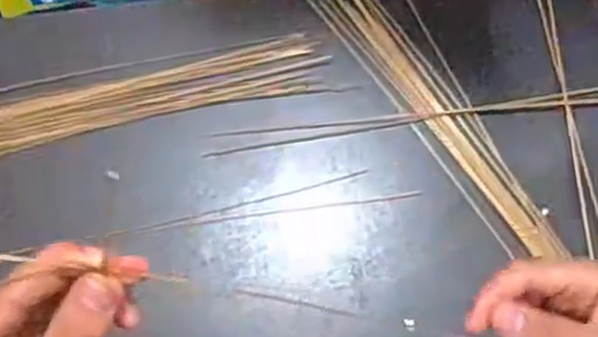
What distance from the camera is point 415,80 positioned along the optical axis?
30.07 inches

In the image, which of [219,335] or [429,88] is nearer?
[219,335]

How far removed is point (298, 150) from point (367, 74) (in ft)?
0.336

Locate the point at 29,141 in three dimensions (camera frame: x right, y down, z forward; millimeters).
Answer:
(-268, -27, 741)

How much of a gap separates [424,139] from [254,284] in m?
0.217

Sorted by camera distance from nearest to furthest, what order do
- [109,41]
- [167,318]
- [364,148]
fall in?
[167,318]
[364,148]
[109,41]

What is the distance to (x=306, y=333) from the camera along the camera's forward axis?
0.696m

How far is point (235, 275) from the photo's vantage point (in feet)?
2.287

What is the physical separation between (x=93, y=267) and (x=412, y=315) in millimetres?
456

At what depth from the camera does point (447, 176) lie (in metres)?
0.742

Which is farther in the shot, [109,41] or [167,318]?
[109,41]

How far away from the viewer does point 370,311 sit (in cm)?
70.1

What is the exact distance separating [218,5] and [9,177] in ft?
2.607

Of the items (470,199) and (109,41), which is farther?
(109,41)

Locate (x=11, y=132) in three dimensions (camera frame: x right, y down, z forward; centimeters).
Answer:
(-28.4, -3.6, 73.4)

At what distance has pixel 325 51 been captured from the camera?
77.1cm

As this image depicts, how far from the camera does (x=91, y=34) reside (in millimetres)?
1460

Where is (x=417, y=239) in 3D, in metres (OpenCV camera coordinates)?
(0.112, 0.068, 0.730)

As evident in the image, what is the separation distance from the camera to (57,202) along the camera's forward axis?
749 millimetres

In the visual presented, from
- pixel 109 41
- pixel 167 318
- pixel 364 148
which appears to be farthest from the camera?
pixel 109 41

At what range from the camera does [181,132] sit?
752 millimetres

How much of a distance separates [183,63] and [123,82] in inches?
2.46
